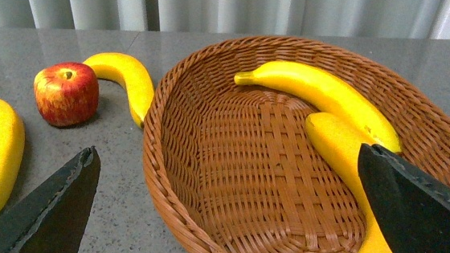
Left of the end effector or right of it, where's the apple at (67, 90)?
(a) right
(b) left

b

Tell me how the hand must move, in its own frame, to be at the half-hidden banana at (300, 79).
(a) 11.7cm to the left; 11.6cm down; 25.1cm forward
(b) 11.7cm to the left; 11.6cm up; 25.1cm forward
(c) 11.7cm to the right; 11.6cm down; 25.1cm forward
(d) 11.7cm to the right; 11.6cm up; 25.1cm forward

c

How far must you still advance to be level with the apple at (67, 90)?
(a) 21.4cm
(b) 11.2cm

a

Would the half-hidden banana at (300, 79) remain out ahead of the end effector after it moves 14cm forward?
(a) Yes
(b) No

a

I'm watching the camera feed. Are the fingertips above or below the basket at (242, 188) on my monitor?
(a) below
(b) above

b

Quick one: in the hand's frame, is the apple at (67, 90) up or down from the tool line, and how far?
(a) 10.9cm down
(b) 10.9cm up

a

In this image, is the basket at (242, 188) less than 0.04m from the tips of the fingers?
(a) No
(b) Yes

b

